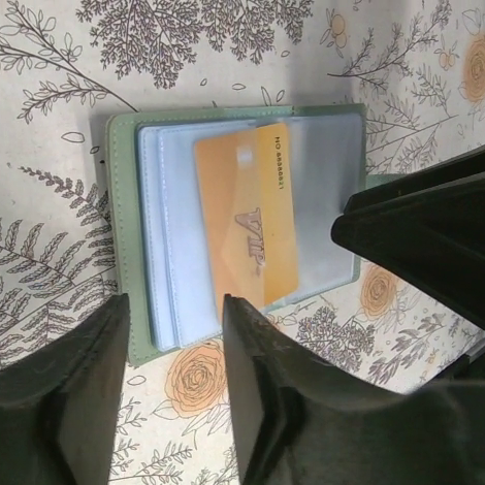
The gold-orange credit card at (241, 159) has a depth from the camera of 0.194 metres.
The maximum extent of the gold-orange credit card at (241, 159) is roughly 0.084 metres.
